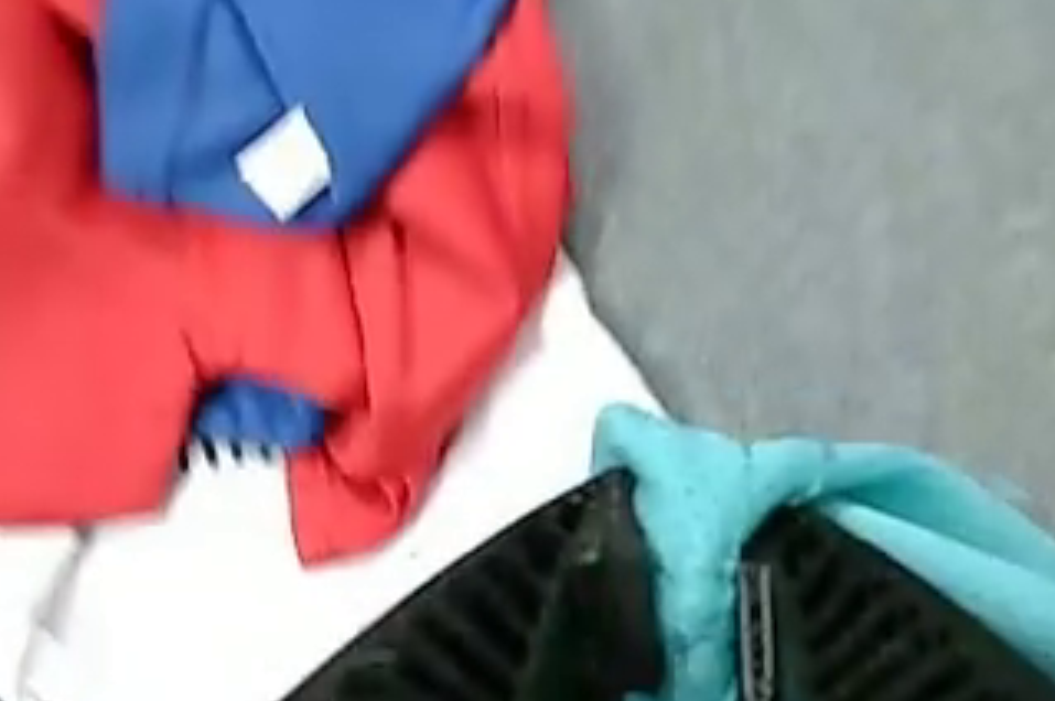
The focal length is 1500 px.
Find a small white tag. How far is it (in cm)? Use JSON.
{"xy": [286, 163], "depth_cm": 36.3}
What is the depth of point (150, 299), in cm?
36.7
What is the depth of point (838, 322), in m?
0.43
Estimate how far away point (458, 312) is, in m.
0.37
